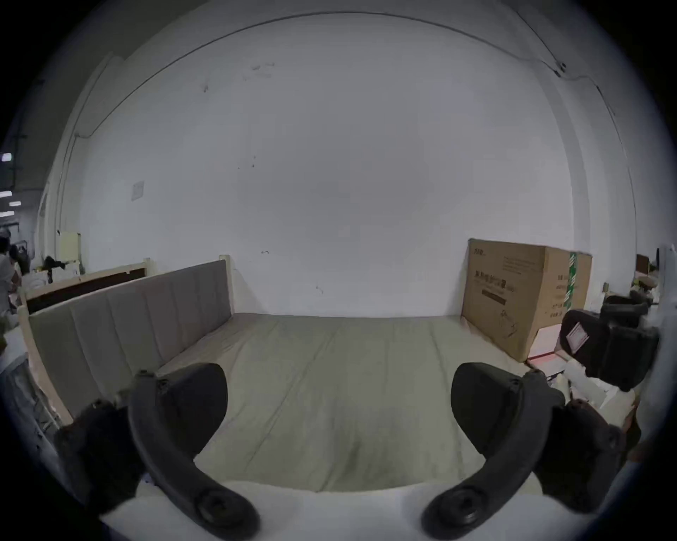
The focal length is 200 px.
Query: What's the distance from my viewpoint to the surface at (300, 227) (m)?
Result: about 1.108 m
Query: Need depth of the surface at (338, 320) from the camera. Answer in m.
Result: about 1.126 m
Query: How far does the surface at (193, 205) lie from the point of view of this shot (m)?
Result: about 1.106 m
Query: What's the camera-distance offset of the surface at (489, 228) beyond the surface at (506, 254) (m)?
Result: about 0.304 m
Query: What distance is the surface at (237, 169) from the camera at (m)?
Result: about 1.058 m
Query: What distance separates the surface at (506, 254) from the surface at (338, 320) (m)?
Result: about 0.959 m
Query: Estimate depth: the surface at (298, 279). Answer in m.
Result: about 1.162 m
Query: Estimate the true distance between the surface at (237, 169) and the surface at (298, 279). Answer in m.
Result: about 0.802 m
